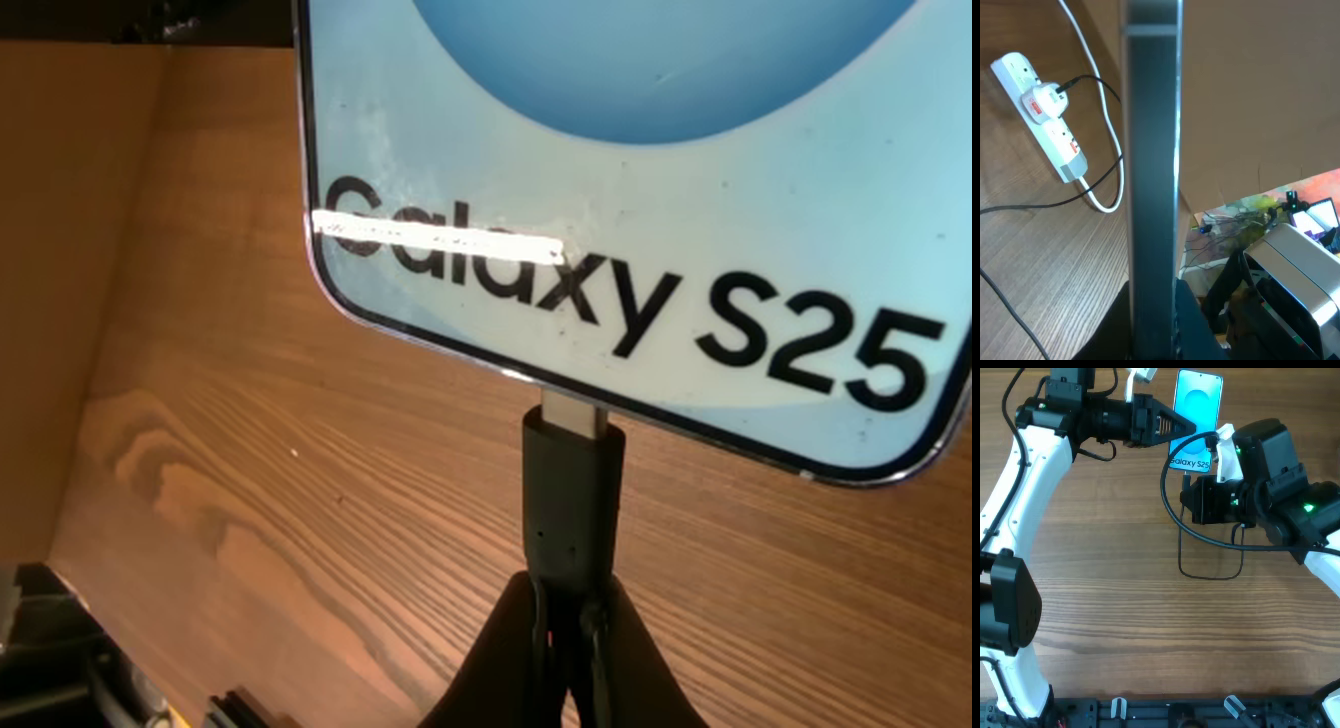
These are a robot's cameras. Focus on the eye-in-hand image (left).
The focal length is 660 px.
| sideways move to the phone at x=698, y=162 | right: 1 cm |
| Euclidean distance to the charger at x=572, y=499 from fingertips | 2 cm |
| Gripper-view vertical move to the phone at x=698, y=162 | up |
